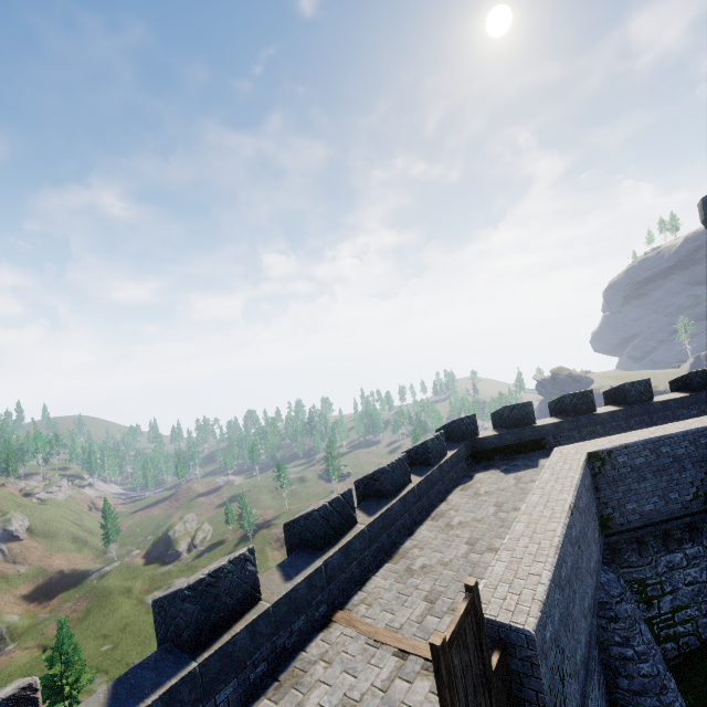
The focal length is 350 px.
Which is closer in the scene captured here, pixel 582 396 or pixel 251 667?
pixel 251 667

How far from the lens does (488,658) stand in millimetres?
4418

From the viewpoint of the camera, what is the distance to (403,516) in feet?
32.6

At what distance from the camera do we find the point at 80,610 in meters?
57.9

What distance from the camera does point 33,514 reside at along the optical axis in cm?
7844

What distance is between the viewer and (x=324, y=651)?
6309 mm

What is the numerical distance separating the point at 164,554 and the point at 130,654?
1083 inches

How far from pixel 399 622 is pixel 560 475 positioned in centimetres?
591

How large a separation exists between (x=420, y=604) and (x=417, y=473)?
482 centimetres

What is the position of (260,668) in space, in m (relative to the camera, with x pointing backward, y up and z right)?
(-5.84, -5.21, -1.54)

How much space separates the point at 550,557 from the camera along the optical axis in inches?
246

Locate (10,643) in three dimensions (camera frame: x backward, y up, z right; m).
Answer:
(-53.84, -44.17, -52.25)

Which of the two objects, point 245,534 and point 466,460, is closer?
point 466,460

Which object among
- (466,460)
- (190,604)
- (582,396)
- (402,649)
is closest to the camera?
(190,604)

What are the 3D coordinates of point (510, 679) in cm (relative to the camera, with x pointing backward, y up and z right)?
(-498, -460, 222)

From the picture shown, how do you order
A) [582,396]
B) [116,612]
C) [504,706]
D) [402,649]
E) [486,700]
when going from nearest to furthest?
[486,700] → [504,706] → [402,649] → [582,396] → [116,612]

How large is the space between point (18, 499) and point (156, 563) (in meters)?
38.7

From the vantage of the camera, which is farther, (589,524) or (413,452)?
(413,452)

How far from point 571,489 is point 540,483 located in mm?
799

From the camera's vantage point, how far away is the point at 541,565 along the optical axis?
6.08 metres

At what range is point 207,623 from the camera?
5555 mm

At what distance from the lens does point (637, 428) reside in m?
15.8

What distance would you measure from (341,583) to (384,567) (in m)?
1.39
